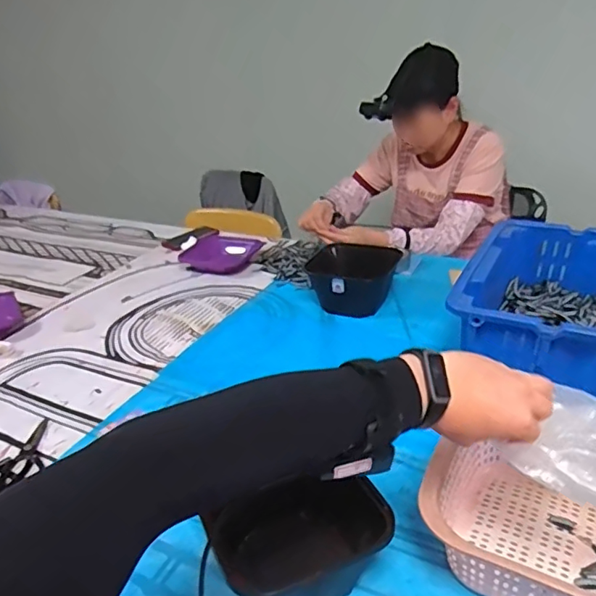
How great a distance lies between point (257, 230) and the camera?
1738 millimetres

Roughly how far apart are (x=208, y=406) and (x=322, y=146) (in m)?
1.871

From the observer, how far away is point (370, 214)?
1783 mm

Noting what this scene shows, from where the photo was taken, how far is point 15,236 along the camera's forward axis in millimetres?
2275

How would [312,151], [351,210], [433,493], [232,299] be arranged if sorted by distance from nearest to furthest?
[433,493] < [232,299] < [351,210] < [312,151]

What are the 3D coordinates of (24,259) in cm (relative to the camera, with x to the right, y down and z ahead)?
(-95.6, -12.5, 190.9)

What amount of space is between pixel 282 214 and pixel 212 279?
935 millimetres

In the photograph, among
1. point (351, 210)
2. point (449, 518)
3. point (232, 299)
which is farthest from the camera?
point (351, 210)

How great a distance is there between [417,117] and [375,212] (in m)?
0.379

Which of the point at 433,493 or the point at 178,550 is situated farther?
the point at 178,550

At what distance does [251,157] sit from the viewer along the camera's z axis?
2100 mm

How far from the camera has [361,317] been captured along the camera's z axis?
116.6cm

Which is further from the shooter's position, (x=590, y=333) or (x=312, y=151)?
(x=312, y=151)

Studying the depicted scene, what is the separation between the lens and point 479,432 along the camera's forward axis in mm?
442

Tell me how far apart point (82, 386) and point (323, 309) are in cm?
52.4

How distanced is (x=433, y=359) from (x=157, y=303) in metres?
1.010

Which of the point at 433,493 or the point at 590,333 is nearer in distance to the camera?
the point at 433,493

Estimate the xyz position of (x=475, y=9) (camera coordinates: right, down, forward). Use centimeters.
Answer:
(64.7, -103.6, 210.6)

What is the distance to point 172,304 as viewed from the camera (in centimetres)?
131.2

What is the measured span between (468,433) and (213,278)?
3.462ft

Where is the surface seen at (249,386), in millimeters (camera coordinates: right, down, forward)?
(-35, 64, 382)

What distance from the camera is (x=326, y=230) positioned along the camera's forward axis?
4.622ft

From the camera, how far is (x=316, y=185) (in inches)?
87.27
